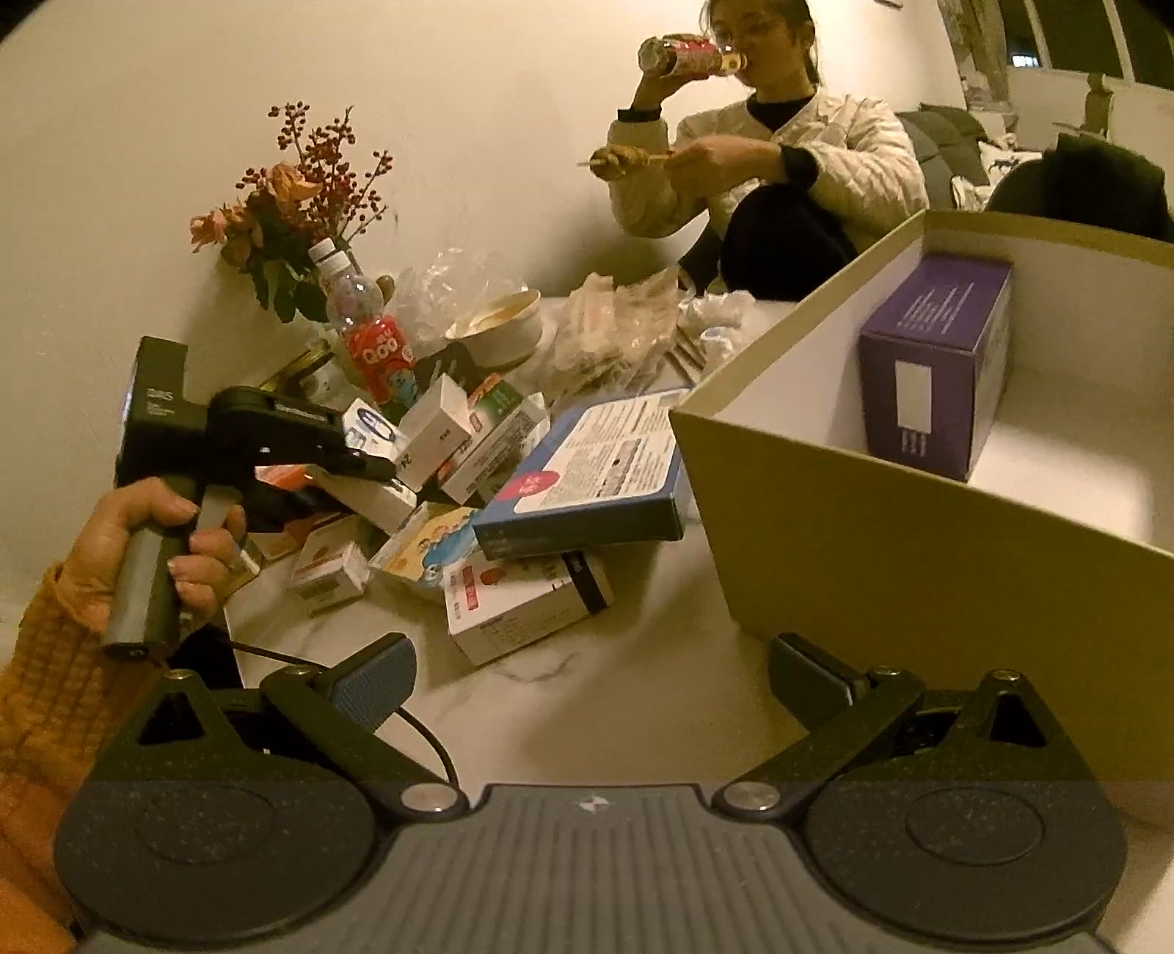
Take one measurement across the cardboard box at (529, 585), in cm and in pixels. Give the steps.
True size ≈ 8.1 cm
Opposite edges: (448, 622), (594, 557)
Apparent size = √((594 - 448)² + (622 - 557)²) = 160 px
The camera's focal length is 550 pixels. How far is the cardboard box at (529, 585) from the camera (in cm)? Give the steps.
Distance = focal length × true size / apparent size = 550 × 8.1 / 160 = 27.8 cm
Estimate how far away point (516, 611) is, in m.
0.261
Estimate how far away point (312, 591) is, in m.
0.349
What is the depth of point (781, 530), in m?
0.168
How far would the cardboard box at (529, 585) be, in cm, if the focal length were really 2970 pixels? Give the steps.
Distance = focal length × true size / apparent size = 2970 × 8.1 / 160 = 150.4 cm
